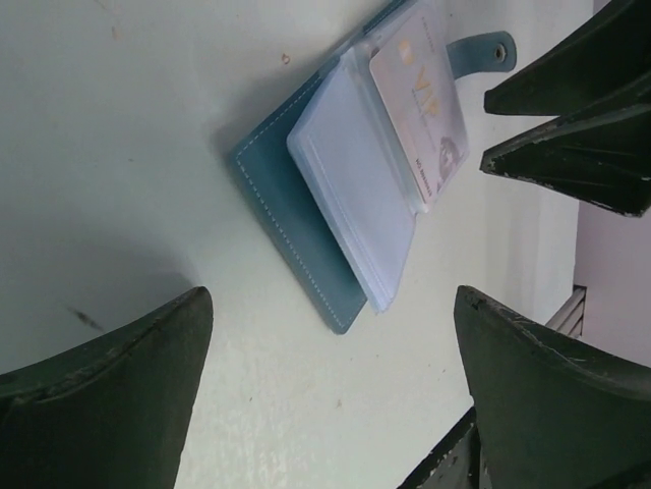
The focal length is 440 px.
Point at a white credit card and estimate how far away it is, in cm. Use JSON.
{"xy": [410, 65], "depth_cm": 20.9}
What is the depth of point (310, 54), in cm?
17.9
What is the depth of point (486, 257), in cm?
34.9
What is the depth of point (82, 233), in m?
0.121
